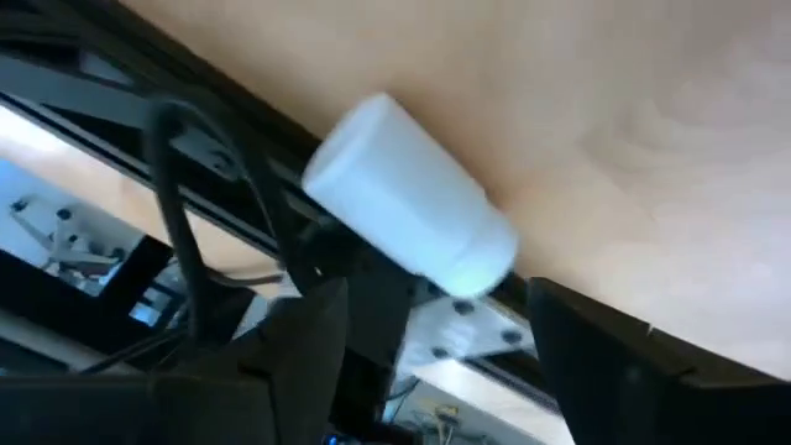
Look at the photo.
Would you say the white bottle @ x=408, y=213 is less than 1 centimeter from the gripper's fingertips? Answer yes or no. No.
